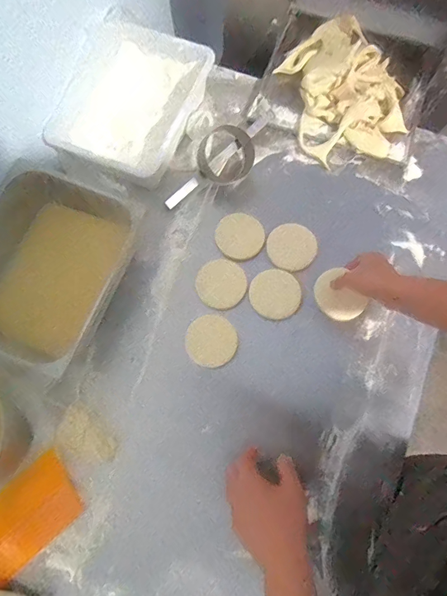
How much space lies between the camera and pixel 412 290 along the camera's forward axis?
0.499m

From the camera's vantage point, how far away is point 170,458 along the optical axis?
628 millimetres

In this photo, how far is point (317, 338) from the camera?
2.202ft

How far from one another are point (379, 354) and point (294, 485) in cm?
30.1

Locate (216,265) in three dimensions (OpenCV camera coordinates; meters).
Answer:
(-0.013, -0.063, 0.699)

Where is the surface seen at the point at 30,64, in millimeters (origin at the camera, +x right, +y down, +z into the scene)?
(-349, -422, 656)

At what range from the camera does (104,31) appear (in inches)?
28.85

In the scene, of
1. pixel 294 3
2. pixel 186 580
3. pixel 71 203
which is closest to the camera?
pixel 186 580

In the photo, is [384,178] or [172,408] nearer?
[172,408]

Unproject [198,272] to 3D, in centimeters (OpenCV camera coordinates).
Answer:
(-4.9, -4.9, 69.8)

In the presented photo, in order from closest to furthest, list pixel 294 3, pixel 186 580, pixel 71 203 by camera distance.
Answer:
pixel 186 580, pixel 71 203, pixel 294 3

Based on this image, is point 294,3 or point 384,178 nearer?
point 384,178

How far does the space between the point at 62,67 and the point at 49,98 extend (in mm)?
66

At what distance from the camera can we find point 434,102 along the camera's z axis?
2.704 feet

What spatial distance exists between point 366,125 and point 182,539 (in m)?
0.851

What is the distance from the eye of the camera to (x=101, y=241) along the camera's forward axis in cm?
72.6

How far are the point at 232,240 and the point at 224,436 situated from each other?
1.186 ft

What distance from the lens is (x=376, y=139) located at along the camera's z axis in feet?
2.471

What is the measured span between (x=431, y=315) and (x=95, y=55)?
0.782m

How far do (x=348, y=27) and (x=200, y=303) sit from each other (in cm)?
69.8

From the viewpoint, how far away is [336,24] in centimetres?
80.1

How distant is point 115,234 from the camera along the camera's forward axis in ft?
2.390
